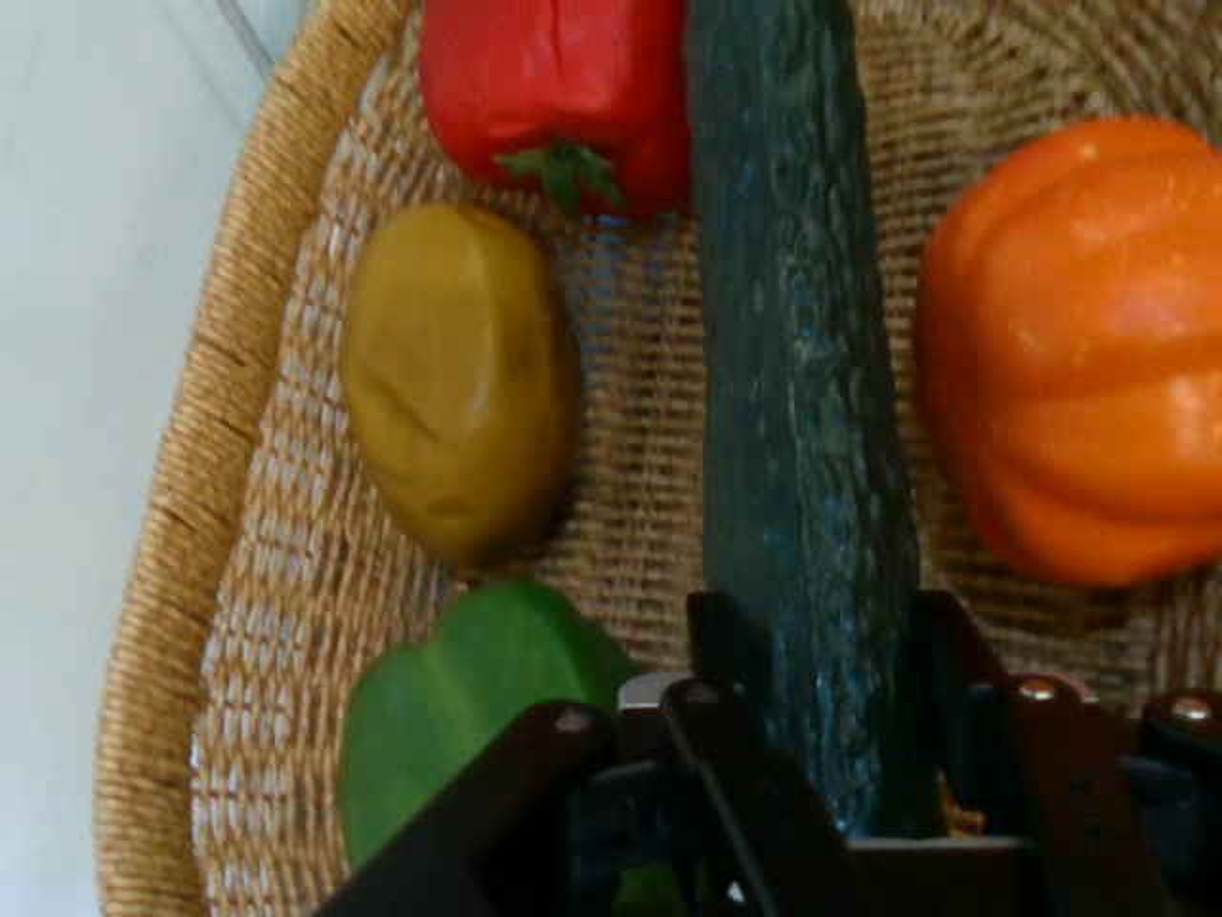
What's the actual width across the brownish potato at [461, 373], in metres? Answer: 0.059 m.
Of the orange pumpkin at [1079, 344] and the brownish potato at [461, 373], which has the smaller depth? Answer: The orange pumpkin.
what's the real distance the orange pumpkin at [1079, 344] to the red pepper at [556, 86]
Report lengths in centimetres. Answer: 13.9 cm.
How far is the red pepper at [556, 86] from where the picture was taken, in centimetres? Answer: 26.8 cm.
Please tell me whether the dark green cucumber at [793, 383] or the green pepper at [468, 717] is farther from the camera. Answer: The green pepper.
